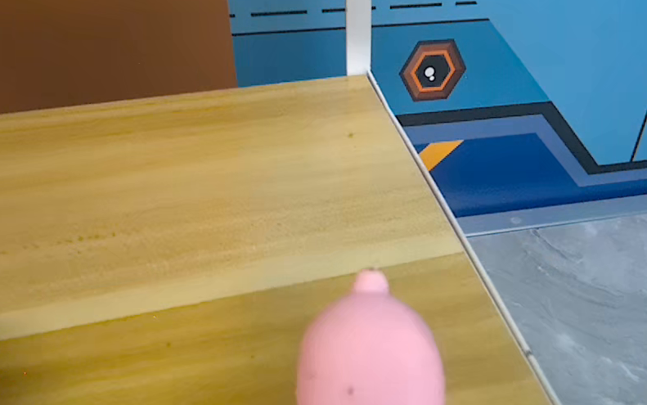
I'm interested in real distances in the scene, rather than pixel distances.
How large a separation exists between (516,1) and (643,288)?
0.206 metres

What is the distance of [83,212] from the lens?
19.0 cm

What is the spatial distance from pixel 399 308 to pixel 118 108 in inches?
7.19

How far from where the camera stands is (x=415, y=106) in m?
0.395

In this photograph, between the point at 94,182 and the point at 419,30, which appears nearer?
the point at 94,182

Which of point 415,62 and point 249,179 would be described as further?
point 415,62

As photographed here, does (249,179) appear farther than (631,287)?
No

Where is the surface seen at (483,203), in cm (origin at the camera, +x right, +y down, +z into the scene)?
(13.7, 0.0, 46.1)

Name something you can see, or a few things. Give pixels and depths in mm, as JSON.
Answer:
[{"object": "pink pig", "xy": [366, 398], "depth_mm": 87}, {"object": "shelf", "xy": [6, 209], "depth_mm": 193}]

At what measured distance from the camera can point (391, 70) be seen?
37.6cm

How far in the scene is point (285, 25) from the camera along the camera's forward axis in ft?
1.139

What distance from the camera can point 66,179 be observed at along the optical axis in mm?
204

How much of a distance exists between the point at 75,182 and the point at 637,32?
38.3 centimetres

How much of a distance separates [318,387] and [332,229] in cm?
9.2

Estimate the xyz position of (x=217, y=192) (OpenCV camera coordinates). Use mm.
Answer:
(-37, -4, 197)

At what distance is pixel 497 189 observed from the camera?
1.490 ft

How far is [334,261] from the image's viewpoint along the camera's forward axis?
0.556 feet

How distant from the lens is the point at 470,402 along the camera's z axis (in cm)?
13.2
